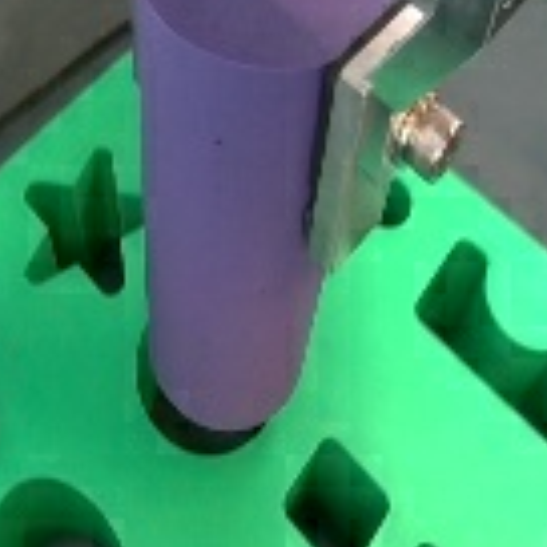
Tell me how far into the scene point (512,90) sits, measured from the camera. Use mm. Answer in JSON. -> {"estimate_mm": 371}
So how far away from us is point (102,195) in this picture? Use mm. Answer in JSON. -> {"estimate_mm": 276}
What's the camera's distance to point (191,347)? Use mm. Answer in JSON. -> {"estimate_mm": 166}
Depth estimate for point (191,58), please. Use mm. Answer in JSON. -> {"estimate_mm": 113}
Which one is less deep in the scene, point (472,335) or point (227,239)? Answer in JSON. -> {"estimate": "point (227,239)"}
camera to point (259,400) distance pls
Use mm. Answer in JSON. -> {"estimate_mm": 182}
